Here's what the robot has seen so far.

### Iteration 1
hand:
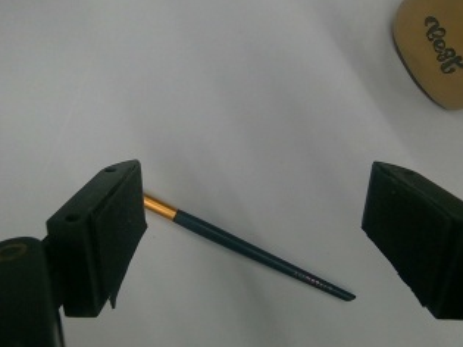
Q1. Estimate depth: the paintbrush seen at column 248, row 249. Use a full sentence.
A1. The distance from the camera to the paintbrush seen at column 248, row 249 is 17 cm.

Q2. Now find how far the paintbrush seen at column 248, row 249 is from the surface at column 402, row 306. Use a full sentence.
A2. The segment joining the surface at column 402, row 306 and the paintbrush seen at column 248, row 249 has a length of 10 cm.

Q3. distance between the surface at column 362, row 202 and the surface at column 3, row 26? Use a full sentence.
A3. The estimated distance from the surface at column 3, row 26 to the surface at column 362, row 202 is 23 cm.

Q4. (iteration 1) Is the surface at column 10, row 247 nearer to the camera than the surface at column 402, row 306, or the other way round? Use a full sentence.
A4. Of the surface at column 10, row 247 and the surface at column 402, row 306, the one nearer the lens is the surface at column 10, row 247.

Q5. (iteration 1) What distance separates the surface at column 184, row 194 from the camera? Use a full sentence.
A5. Relative to the camera, the surface at column 184, row 194 sits at a depth of 18 cm.


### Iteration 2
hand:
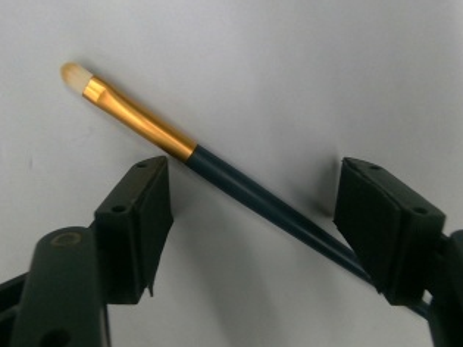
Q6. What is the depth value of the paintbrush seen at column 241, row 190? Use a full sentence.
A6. From the viewpoint of this photo, the paintbrush seen at column 241, row 190 is 10 cm away.


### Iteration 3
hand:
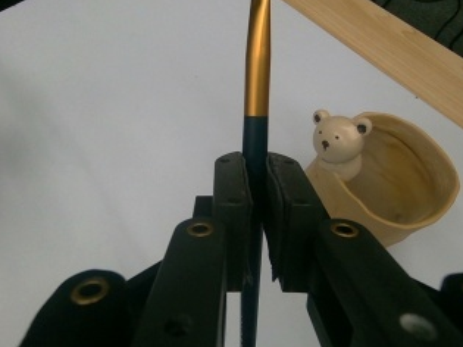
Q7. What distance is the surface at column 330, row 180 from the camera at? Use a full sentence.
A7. Along the camera's viewing axis, the surface at column 330, row 180 is 19 cm out.

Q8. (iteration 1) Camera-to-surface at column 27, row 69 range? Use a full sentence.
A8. The distance from the camera to the surface at column 27, row 69 is 18 cm.


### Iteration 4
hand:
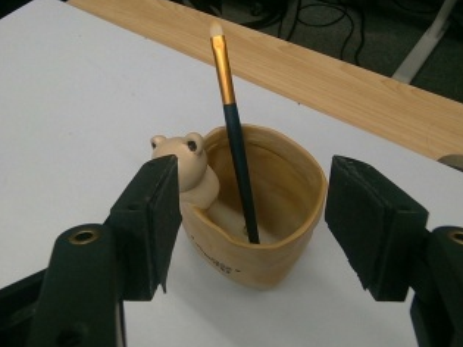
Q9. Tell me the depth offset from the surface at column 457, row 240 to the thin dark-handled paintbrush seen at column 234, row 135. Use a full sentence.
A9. Subtracting the depth of the surface at column 457, row 240 from that of the thin dark-handled paintbrush seen at column 234, row 135 gives 8 cm.


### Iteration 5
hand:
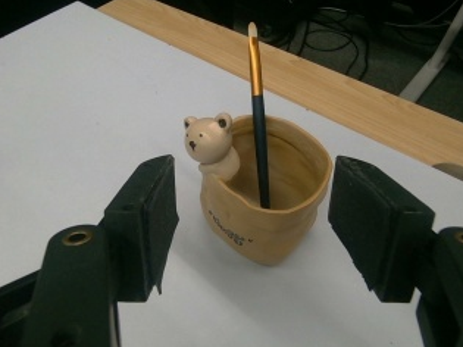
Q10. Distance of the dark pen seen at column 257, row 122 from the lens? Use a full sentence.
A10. The scene depth at the dark pen seen at column 257, row 122 is 19 cm.

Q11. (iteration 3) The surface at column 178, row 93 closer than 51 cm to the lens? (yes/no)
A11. yes

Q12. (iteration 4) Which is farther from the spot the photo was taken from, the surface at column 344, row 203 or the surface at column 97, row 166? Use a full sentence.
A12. Of the surface at column 344, row 203 and the surface at column 97, row 166, the camera is farther from the surface at column 97, row 166.

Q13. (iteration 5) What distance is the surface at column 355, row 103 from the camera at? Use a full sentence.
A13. Relative to the camera, the surface at column 355, row 103 sits at a depth of 36 cm.

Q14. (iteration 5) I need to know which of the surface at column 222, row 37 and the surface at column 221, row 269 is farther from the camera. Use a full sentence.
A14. Seen from the camera, of the surface at column 222, row 37 and the surface at column 221, row 269 the further one is the surface at column 222, row 37.

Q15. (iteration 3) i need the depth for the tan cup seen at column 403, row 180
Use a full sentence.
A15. Along the camera's viewing axis, the tan cup seen at column 403, row 180 is 23 cm out.

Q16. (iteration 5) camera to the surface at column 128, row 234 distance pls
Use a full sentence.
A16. The surface at column 128, row 234 sits 7 cm from the camera.

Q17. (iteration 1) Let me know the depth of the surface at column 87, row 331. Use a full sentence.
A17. The range from the camera to the surface at column 87, row 331 is 17 cm.

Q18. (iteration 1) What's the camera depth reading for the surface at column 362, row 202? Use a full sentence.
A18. The range from the camera to the surface at column 362, row 202 is 19 cm.

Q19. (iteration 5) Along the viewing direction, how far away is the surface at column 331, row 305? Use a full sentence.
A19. Looking through the camera, the surface at column 331, row 305 is about 21 cm away.

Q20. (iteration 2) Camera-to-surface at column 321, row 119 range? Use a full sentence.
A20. From where the picture was taken, the surface at column 321, row 119 is about 10 cm away.

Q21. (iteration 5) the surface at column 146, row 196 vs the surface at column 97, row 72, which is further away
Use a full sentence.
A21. Ranking the surface at column 146, row 196 and the surface at column 97, row 72 by depth, the farther comes out as the surface at column 97, row 72.

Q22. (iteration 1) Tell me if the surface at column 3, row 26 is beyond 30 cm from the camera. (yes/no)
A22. no

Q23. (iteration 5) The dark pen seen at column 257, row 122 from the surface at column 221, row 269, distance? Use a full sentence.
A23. distance from the dark pen seen at column 257, row 122 to the surface at column 221, row 269 is roughly 11 cm

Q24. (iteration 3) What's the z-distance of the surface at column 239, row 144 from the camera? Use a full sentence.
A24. The camera sees the surface at column 239, row 144 at a depth of 29 cm.

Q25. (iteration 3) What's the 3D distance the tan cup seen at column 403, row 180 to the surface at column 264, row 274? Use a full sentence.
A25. Measured point to point, the tan cup seen at column 403, row 180 and the surface at column 264, row 274 are 12 cm apart.

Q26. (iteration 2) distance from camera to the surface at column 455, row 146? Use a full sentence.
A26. The estimated depth of the surface at column 455, row 146 from the camera is 11 cm.

